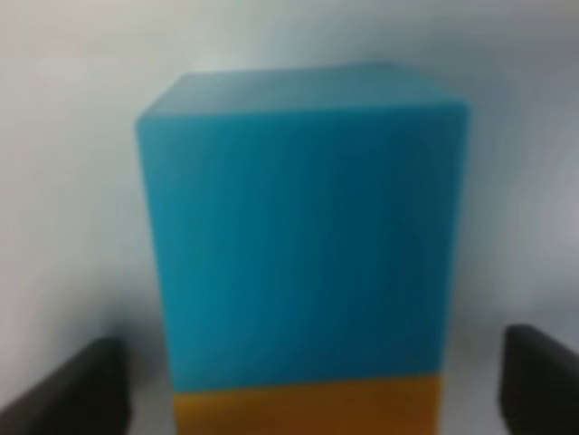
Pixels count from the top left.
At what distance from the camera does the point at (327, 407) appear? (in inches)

3.9

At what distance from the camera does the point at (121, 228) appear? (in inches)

4.7

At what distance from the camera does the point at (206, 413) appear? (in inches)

3.8

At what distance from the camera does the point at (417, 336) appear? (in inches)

3.7

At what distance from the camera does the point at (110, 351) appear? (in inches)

4.3

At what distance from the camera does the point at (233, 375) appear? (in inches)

3.7

